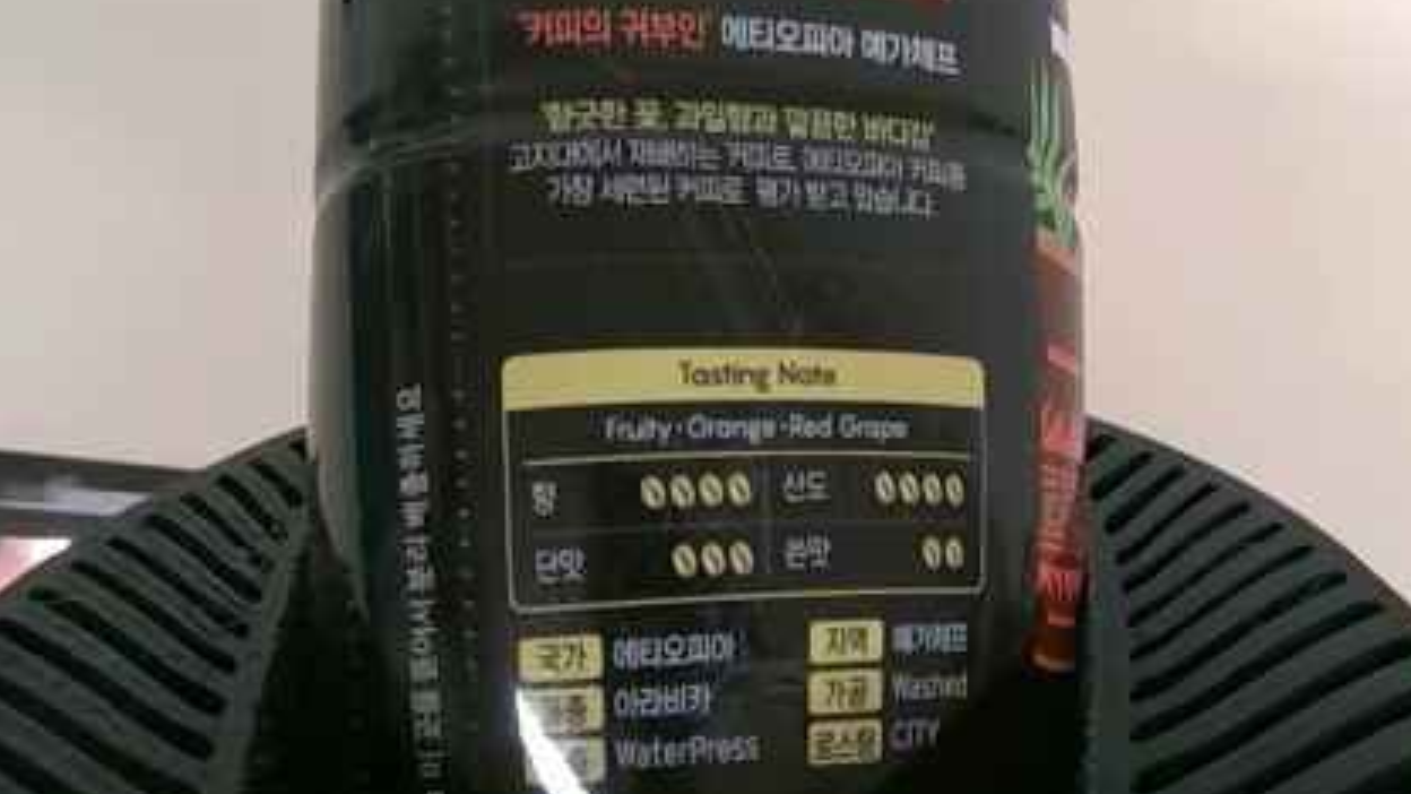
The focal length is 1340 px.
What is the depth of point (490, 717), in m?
0.085
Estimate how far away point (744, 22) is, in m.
0.088
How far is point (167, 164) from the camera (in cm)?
24.5
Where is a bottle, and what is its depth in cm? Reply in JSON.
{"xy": [707, 96], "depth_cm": 8.7}
